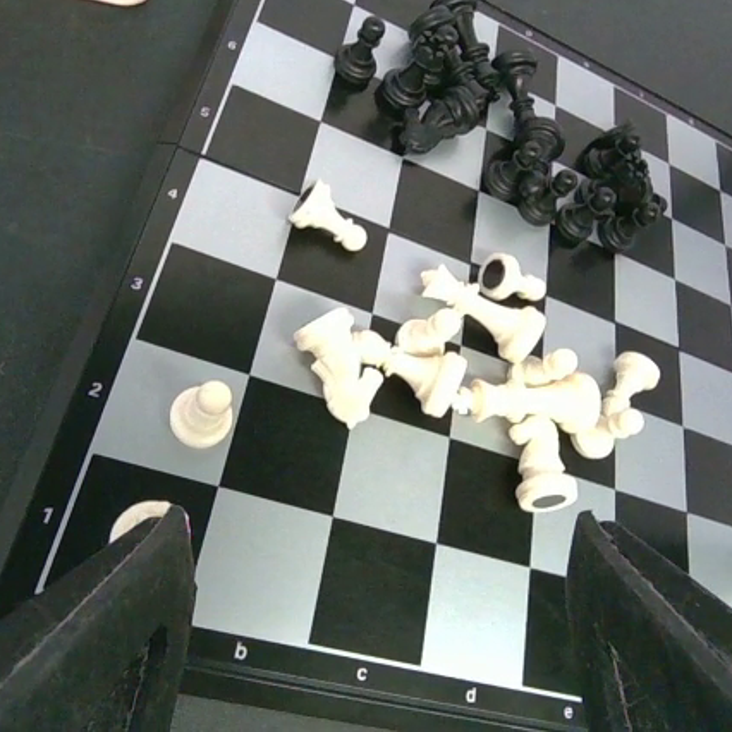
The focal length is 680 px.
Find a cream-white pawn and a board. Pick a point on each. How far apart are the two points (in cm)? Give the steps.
Cream-white pawn: at (317, 212), depth ≈ 20.4 cm
Board: at (382, 586), depth ≈ 17.8 cm
Difference across the image ≈ 10.5 cm
Depth difference = 20.4 - 17.8 = 2.6 cm
Distance = √(difference across the image² + depth difference²) = √(10.5² + 2.6²) = 10.8 cm
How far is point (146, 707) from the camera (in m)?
0.080
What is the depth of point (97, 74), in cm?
22.0
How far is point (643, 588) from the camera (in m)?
0.071
